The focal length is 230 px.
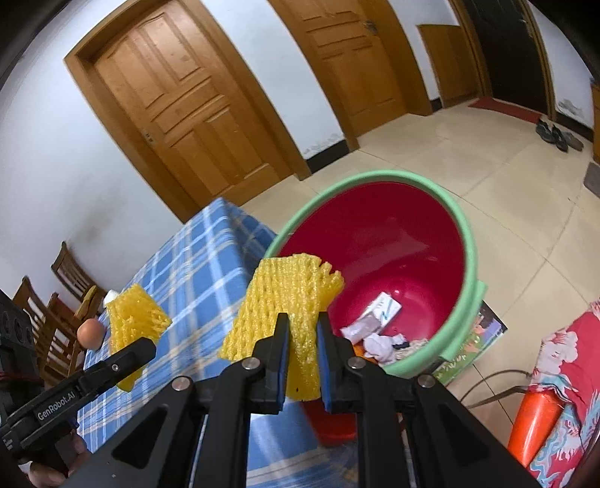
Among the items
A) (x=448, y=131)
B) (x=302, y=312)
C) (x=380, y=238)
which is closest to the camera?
(x=302, y=312)

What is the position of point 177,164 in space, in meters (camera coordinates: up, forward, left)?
(0.612, 1.490, 0.911)

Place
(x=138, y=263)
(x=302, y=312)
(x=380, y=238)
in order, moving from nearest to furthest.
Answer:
(x=302, y=312)
(x=380, y=238)
(x=138, y=263)

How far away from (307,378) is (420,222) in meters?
0.240

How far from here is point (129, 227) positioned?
53.49 inches

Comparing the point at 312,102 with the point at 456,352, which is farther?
the point at 312,102

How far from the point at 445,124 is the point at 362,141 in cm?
72.8

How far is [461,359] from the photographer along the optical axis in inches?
11.11

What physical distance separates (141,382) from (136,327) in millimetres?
139

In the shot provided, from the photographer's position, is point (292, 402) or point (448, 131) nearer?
point (292, 402)

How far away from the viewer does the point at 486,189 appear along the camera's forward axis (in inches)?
32.19

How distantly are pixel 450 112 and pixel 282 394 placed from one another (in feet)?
7.681

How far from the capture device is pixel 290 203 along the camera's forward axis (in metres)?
1.485

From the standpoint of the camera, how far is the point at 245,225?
1.589 feet

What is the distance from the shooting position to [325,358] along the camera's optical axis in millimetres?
79

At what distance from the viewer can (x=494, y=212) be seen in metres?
0.720

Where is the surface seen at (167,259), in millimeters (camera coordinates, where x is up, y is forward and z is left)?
(-25, 386, 252)

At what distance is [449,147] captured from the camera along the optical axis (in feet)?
3.812

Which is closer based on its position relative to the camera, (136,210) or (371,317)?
(371,317)

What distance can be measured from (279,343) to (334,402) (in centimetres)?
3.7

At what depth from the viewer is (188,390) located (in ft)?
0.191

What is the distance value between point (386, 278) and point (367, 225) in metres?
0.143

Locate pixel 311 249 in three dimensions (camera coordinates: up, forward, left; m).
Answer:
(-0.008, 0.329, -0.017)
